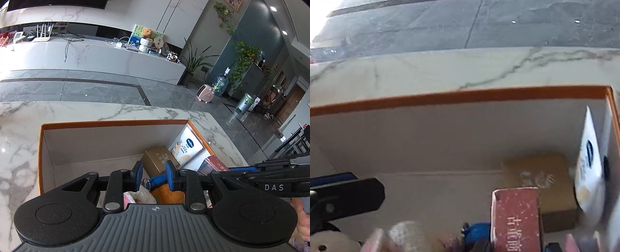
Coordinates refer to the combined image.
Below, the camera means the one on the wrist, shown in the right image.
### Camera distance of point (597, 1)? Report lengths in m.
Roughly 1.234 metres from the viewpoint.

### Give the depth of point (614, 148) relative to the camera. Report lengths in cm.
The camera is 24.1 centimetres from point (614, 148).

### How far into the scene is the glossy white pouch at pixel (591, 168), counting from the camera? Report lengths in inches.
Roughly 9.5 inches from the viewpoint.

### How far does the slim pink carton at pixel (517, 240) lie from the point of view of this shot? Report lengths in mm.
It's roughly 128 millimetres from the lens.

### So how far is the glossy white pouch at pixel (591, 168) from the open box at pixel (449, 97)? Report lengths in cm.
About 12.3 centimetres, straight-line.

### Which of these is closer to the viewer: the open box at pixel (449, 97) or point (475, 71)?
The open box at pixel (449, 97) is in front.

